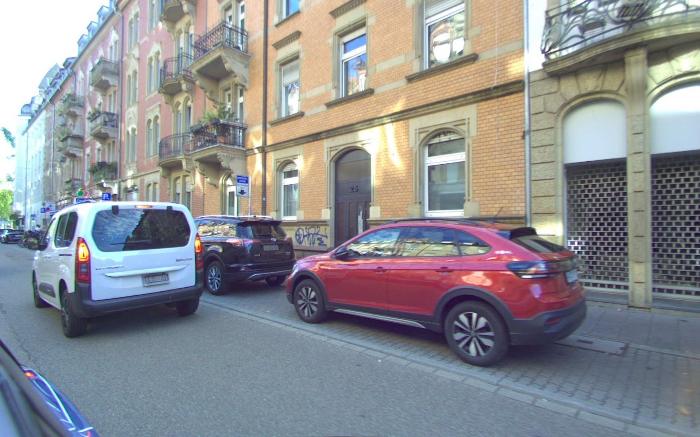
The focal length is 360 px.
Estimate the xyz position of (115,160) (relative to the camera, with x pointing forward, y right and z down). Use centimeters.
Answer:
(2540, -1602, -386)

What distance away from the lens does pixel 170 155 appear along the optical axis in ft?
59.8

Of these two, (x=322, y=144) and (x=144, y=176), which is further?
(x=144, y=176)

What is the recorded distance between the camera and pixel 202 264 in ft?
18.9

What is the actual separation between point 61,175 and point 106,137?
1761 cm

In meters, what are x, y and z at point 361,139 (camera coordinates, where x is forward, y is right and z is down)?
(9.96, 0.45, -2.06)

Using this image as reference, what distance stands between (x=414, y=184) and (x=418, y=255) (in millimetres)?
4704

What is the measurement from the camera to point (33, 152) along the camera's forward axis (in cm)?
5009

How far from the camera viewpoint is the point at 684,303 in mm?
5919

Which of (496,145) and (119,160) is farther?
(119,160)

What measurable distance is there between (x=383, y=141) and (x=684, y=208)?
19.7 feet

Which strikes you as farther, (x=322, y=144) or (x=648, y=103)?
(x=322, y=144)

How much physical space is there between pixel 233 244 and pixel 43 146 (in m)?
52.3

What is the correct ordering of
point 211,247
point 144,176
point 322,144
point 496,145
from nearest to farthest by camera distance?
point 211,247 < point 496,145 < point 322,144 < point 144,176

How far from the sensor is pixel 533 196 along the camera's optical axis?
22.8 ft

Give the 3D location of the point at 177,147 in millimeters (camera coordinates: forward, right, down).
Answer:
(18277, -8405, -3424)

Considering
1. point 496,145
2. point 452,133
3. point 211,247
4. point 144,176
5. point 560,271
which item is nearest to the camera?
point 560,271

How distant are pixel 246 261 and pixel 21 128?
7097cm

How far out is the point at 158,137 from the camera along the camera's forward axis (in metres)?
20.5

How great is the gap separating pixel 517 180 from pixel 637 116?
81.2 inches

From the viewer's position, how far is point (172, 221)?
5536 millimetres

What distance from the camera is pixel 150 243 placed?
16.9 feet

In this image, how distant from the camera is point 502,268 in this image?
3.58m
